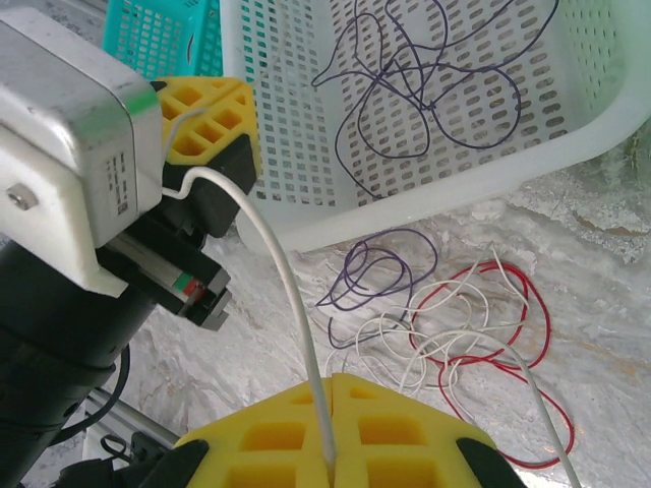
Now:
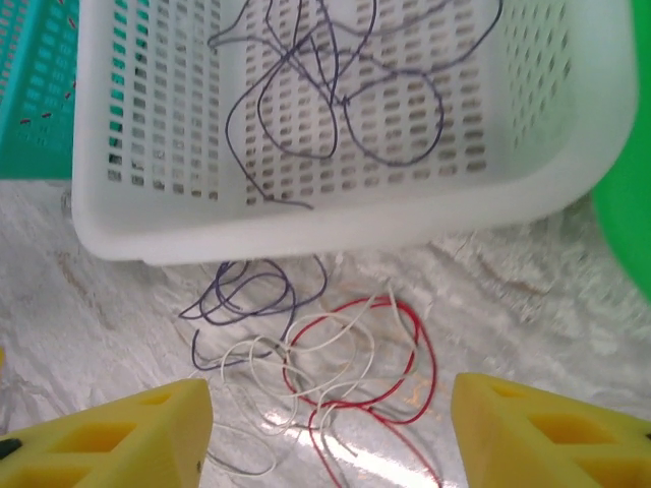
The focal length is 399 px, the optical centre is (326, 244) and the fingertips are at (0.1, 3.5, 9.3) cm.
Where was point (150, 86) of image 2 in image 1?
[275, 126]
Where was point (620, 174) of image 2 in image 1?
out of view
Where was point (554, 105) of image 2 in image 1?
[612, 65]
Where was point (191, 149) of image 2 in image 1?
[311, 169]
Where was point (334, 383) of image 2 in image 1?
[456, 341]
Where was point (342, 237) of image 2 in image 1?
[450, 200]
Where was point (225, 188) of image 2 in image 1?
[340, 196]
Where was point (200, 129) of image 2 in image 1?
[315, 152]
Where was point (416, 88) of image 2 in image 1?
[492, 81]
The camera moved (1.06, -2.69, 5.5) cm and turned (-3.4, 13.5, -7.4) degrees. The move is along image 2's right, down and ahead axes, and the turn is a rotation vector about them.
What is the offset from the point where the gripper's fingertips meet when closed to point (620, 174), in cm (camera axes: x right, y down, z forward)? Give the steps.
Same point in image 1: out of view, so can't triangulate
Depth: about 11.9 cm
Right of the camera = (x - centre x) * depth / focal length = (620 - 326) * 11.9 / 399 = 8.8 cm
Down from the camera = (y - centre y) * depth / focal length = (174 - 244) * 11.9 / 399 = -2.1 cm
From the fingertips = (right, down, depth) - fingertips = (8.8, -2.1, 11.9) - (0.1, 3.5, 9.3) = (8.7, -5.6, 2.6) cm
Is that point where the fingertips would close? no
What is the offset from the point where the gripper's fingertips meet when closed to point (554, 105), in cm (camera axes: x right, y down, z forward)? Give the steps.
Same point in image 1: (612, 65)
Lens distortion: small
Corrected for the turn = (612, 65) rotated by (3.4, -13.5, 7.4) degrees = (512, 90)
Disparity in x = 512 - 554 = -42 px
Pixels from centre = 512 - 326 = 186 px
Depth = (focal length * move right - pixels from centre * move ahead) / disparity = (399 * 1.06 - 186 * 5.5) / (-42) = (422.94 - 1023) / (-42) = -600.06 / (-42) = 14.3 cm
Right of the camera = (x - centre x) * depth / focal length = (554 - 326) * 14.3 / 399 = 8.2 cm
Down from the camera = (y - centre y) * depth / focal length = (105 - 244) * 14.3 / 399 = -5.0 cm
From the fingertips = (right, down, depth) - fingertips = (8.2, -5.0, 14.3) - (0.1, 3.5, 9.3) = (8.1, -8.5, 5.0) cm
Is that point where the fingertips would close? no
